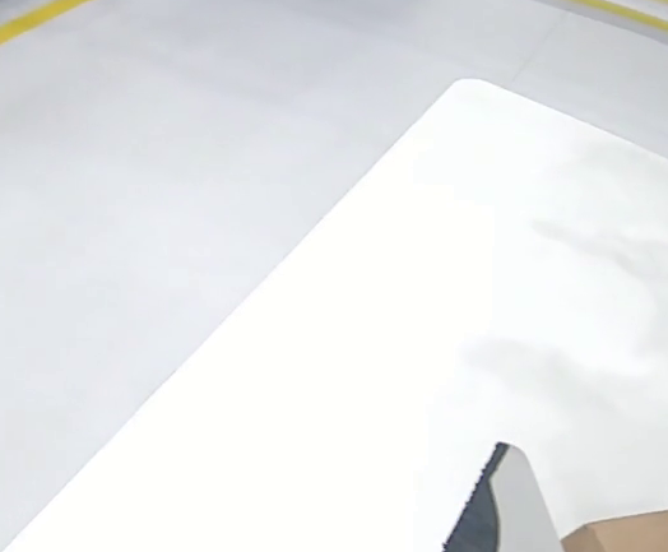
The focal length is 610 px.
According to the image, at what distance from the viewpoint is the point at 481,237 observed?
1.801 feet

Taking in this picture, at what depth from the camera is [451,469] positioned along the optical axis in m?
0.371

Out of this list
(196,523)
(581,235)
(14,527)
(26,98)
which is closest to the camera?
(196,523)

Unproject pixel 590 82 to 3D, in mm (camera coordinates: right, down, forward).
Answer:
(821, -616, 2416)

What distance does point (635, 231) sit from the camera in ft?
1.992

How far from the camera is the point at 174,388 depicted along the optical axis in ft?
1.188

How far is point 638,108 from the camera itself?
7.654 ft

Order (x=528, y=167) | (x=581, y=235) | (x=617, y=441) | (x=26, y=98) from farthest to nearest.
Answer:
(x=26, y=98) → (x=528, y=167) → (x=581, y=235) → (x=617, y=441)

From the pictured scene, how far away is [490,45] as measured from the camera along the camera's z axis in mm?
2490

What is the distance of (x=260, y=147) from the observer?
1.746 m

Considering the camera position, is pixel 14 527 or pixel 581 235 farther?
pixel 14 527

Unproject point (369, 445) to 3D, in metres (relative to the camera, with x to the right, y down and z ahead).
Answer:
(0.023, 0.099, 0.368)

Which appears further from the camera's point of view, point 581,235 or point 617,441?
point 581,235

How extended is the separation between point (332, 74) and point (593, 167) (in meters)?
1.570

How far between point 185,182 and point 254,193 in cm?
17.3

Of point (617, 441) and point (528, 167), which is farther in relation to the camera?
point (528, 167)

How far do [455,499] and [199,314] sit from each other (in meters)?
0.956

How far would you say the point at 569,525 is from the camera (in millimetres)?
363

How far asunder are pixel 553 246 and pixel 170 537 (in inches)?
15.85

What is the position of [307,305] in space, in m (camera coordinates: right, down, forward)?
(-0.018, 0.020, 0.444)

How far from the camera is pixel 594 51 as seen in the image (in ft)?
8.590

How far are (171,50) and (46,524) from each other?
203.0 centimetres
